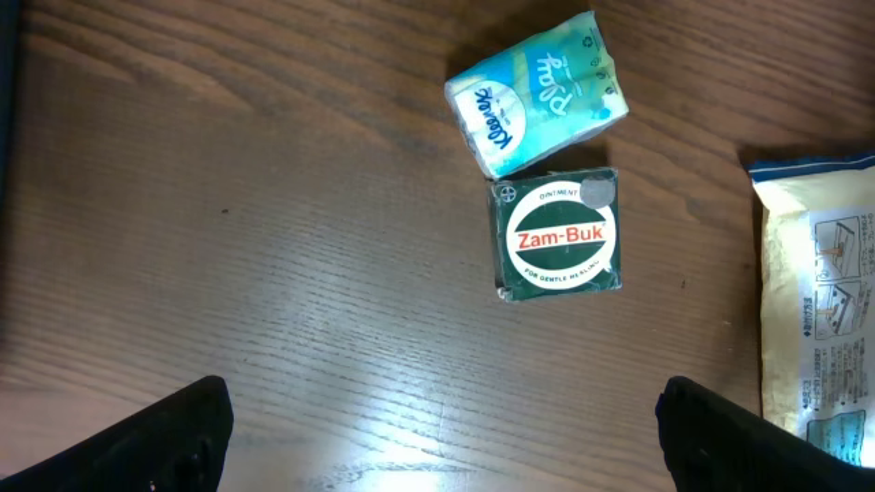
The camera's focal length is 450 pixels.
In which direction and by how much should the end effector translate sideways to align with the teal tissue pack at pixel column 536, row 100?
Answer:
44 millimeters to the right
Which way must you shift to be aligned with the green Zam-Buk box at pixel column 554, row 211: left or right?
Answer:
Right
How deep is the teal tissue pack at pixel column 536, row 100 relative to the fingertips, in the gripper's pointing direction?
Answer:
141 millimeters
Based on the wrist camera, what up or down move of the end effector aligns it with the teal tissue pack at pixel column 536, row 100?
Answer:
43 millimeters up
